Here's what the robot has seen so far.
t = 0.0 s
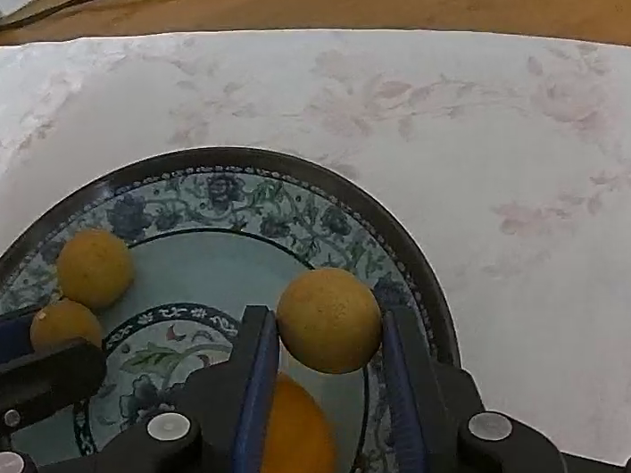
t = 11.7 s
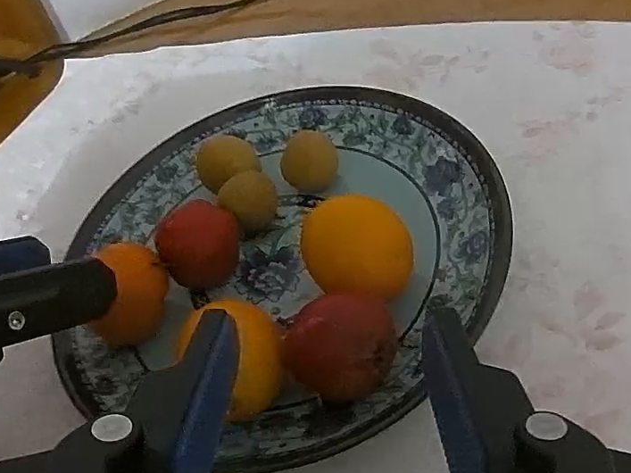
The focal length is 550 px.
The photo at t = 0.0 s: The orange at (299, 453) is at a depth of 11.3 cm.
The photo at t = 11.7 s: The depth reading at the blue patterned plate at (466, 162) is 20.0 cm.
